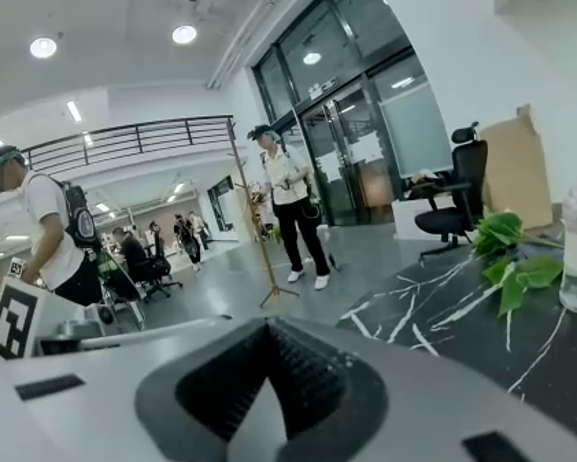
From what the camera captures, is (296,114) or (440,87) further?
(296,114)

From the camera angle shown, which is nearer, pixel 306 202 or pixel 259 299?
pixel 306 202

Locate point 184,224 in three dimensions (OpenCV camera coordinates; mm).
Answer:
(-2449, -140, 4497)

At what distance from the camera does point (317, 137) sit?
4.020 meters

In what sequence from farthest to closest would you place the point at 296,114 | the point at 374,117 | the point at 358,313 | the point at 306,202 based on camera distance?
1. the point at 296,114
2. the point at 374,117
3. the point at 306,202
4. the point at 358,313

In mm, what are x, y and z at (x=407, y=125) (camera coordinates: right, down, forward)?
(1851, -1563, 2738)

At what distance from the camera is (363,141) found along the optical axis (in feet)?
11.034

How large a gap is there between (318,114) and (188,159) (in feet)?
10.288

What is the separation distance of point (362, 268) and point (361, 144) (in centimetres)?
227.8

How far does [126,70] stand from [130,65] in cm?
17.7

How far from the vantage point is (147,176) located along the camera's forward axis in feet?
13.093

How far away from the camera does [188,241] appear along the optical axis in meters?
4.473

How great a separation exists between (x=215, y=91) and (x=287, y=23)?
2804mm

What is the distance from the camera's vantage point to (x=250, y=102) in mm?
4514

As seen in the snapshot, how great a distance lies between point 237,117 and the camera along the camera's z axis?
16.584 ft

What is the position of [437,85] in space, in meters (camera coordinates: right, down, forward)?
(1.924, -1.753, 1.966)

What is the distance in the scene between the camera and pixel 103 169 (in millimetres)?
3200

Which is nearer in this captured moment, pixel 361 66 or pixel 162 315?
pixel 162 315

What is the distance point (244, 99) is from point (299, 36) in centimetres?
203.0

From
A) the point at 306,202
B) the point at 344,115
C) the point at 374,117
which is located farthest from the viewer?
the point at 344,115

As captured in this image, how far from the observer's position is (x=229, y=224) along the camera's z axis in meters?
5.869

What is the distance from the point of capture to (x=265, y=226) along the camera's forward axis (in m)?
4.920

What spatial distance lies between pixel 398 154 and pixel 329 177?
1455mm
